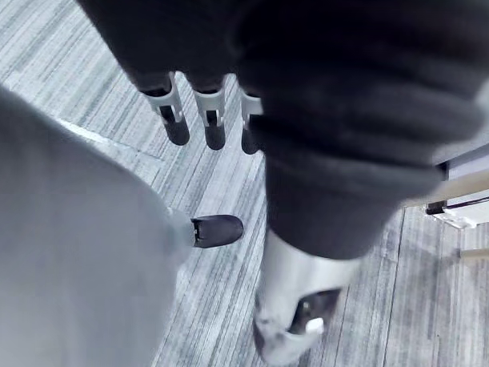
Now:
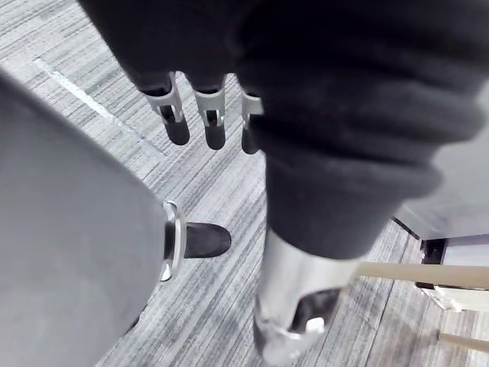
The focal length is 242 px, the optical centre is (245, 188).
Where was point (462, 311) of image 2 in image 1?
[479, 225]
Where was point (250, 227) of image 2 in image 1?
[256, 203]
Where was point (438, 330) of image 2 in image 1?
[458, 249]
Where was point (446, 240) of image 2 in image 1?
[447, 163]
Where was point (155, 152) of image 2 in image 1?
[153, 160]
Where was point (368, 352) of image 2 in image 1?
[393, 284]
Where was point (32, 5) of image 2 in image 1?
[6, 61]
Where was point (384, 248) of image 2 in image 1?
hidden
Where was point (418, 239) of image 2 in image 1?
hidden
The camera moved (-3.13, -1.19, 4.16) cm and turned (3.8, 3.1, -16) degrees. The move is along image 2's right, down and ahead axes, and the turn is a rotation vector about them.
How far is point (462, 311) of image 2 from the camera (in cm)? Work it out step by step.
Match in image 1: (479, 225)
Lens distortion: small
Without the rotation = (479, 225) rotated by (-3.8, -3.1, 16) degrees = (439, 299)
Disparity in x = 439 − 462 = -23 px
Pixels from centre = 439 − 245 = 194 px
Depth = (focal length × move right − pixels from centre × move ahead) / disparity = (242 × (-3.13) − 194 × 4.16) / (-23) = (-757.46 − 807.04) / (-23) = -1564.5 / (-23) = 68.0 cm
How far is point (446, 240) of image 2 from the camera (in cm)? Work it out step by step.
Match in image 1: (447, 163)
Lens distortion: small
Without the rotation = (447, 163) rotated by (-3.8, -3.1, 16) degrees = (423, 232)
Disparity in x = 423 − 446 = -23 px
Pixels from centre = 423 − 245 = 178 px
Depth = (focal length × move right − pixels from centre × move ahead) / disparity = (242 × (-3.13) − 178 × 4.16) / (-23) = (-757.46 − 740.48) / (-23) = -1497.94 / (-23) = 65.1 cm
